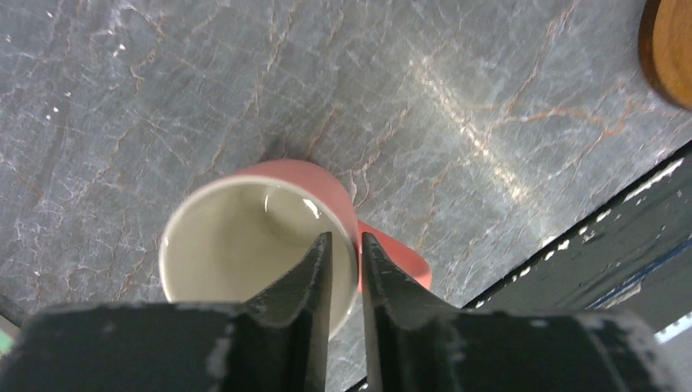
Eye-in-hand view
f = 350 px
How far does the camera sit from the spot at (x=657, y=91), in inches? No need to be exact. 9 inches
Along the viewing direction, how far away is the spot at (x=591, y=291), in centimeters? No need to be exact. 27 centimeters
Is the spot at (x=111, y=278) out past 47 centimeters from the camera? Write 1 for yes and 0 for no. 0
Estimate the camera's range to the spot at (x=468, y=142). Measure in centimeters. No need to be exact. 23 centimeters
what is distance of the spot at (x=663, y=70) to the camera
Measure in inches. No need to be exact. 8 inches
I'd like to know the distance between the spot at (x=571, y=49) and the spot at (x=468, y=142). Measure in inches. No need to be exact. 3 inches
